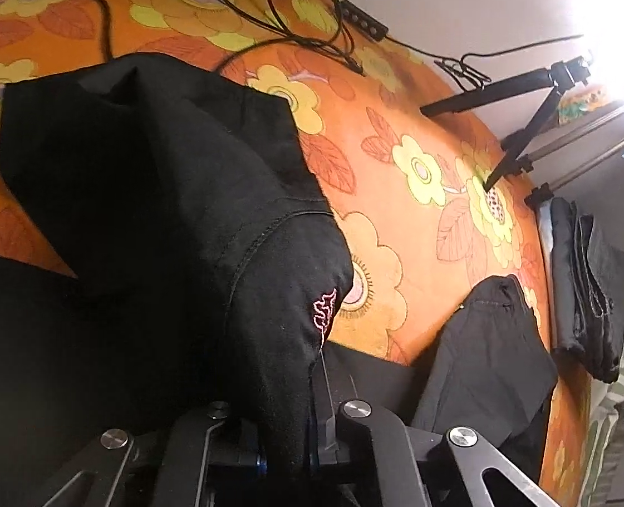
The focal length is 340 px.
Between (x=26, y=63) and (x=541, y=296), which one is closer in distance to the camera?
(x=26, y=63)

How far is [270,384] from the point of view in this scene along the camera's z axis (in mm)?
89

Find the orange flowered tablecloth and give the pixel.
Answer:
(405, 218)

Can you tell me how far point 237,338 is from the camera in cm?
9.3

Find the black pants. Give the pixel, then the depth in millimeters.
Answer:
(182, 196), 104 millimeters

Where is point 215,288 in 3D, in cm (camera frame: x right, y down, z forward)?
(-2.8, 1.0, 9.6)

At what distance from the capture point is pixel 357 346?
0.680 ft

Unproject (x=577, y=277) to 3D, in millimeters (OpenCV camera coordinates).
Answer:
(396, 35, 398)

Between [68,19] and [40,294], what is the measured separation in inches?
8.36

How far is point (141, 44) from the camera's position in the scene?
19.1cm

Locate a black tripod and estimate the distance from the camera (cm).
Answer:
(500, 87), 29.9 cm

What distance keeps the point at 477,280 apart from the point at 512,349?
0.080m

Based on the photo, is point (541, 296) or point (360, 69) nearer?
point (360, 69)

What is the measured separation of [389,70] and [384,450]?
0.394 meters

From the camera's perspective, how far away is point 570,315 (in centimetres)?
37.5

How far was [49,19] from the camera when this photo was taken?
155mm

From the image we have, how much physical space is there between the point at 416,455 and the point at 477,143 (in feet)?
1.529

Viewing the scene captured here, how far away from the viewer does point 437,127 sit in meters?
0.369

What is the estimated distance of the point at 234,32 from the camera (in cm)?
24.2

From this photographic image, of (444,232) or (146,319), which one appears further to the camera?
(444,232)

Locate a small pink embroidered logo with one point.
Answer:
(324, 313)
